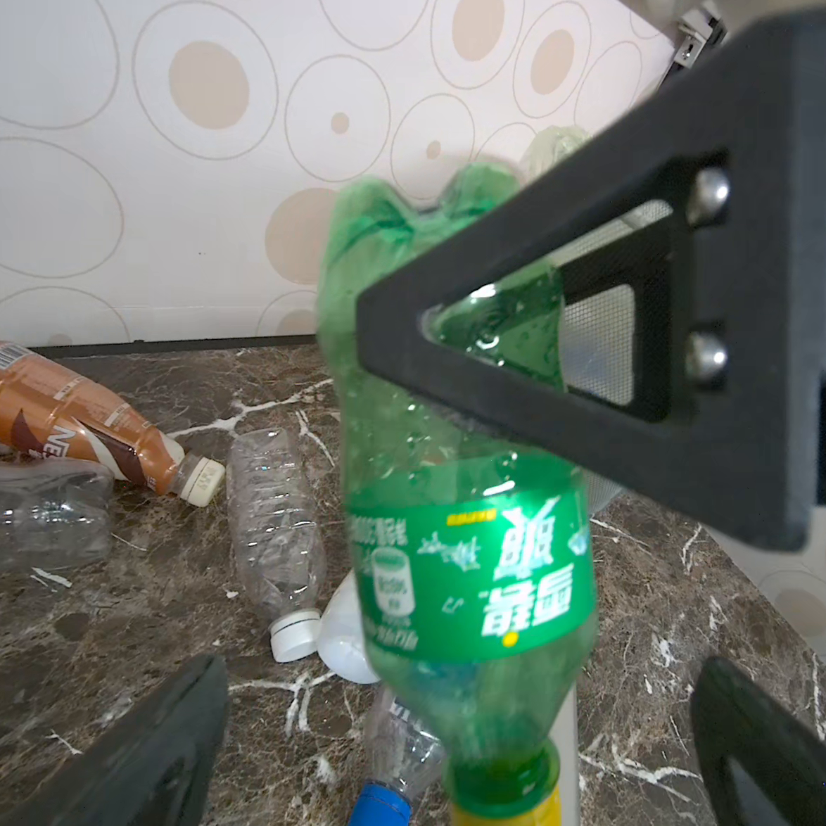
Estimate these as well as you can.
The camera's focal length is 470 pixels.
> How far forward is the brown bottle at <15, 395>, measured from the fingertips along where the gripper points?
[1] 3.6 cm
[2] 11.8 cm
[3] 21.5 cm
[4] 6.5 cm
3
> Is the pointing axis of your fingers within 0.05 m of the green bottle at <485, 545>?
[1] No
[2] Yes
2
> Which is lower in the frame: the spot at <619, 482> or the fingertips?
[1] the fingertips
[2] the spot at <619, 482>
1
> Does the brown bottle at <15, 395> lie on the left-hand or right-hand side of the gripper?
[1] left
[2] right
1
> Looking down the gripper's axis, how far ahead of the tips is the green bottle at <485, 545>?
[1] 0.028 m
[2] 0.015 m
2
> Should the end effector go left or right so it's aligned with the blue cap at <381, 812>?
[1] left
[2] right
1
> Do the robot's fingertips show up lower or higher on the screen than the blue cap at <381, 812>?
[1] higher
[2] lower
1
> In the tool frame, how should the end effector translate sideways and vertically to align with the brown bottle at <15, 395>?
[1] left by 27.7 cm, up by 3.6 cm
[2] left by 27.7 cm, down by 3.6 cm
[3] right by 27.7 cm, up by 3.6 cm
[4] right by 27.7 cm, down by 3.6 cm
2
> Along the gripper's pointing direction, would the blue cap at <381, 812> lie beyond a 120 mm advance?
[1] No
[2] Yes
1
